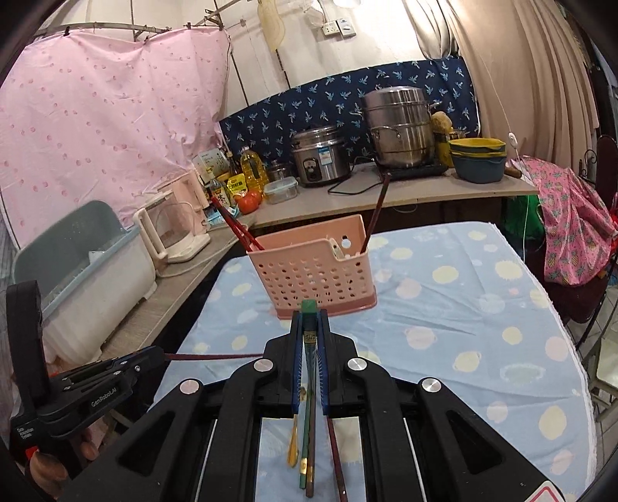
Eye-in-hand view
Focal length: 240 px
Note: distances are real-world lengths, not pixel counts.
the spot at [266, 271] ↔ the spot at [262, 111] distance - 116.3 centimetres
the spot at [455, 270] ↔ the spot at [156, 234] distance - 79.8 centimetres
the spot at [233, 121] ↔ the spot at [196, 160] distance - 34.3 centimetres
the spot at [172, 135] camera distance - 92.6 centimetres
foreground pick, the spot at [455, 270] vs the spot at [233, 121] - the spot at [455, 270]
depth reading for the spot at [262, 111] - 114.8 centimetres
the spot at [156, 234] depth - 63.3 centimetres
